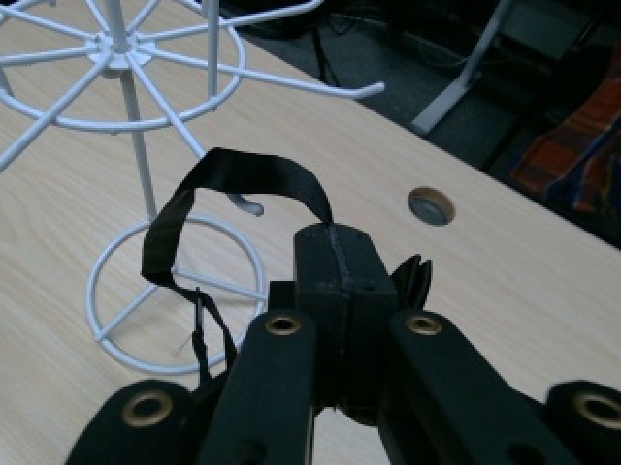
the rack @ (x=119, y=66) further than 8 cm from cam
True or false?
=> true
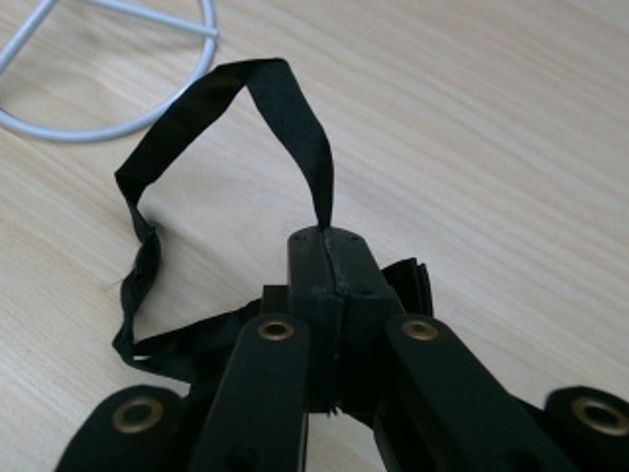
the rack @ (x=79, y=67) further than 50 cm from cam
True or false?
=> false
